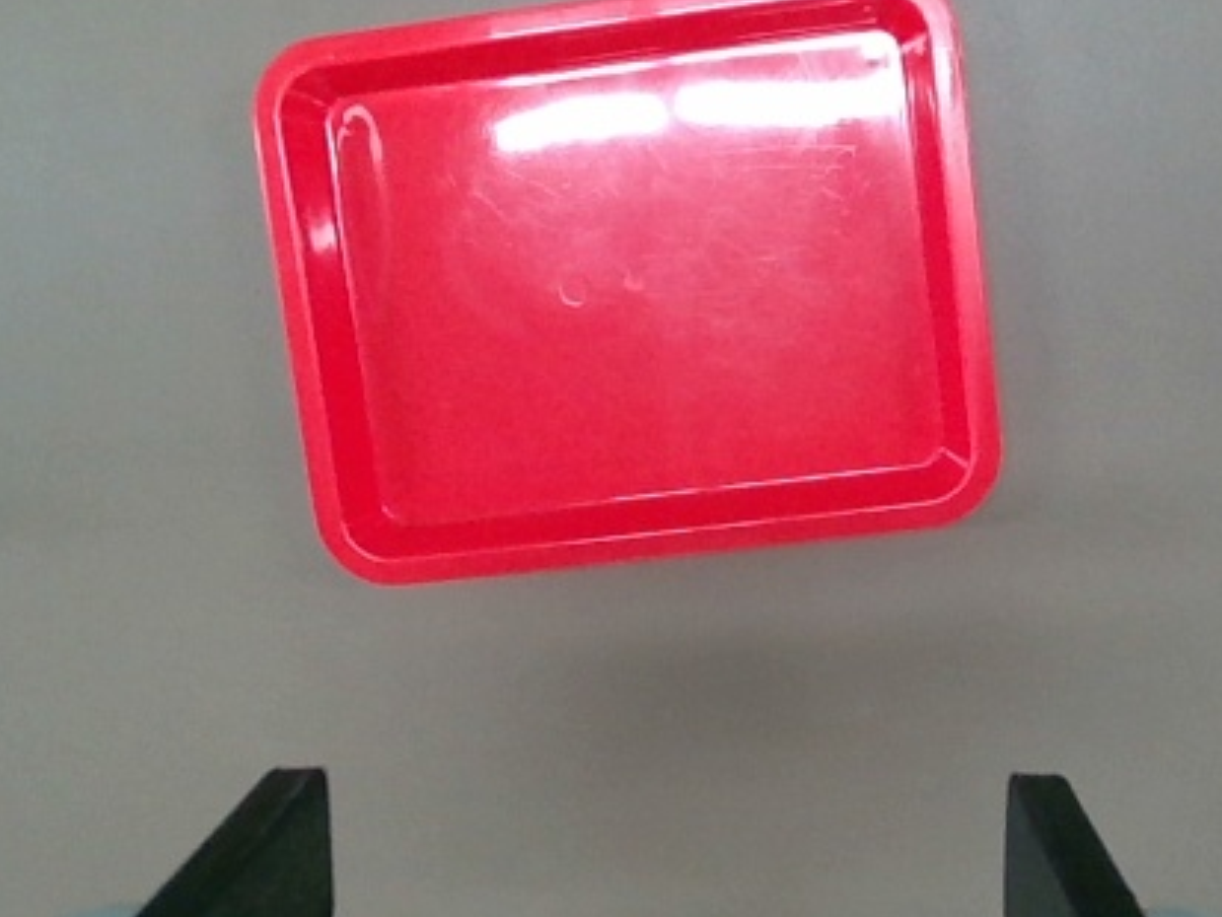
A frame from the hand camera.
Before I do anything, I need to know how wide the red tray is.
329 millimetres
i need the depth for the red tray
567 millimetres
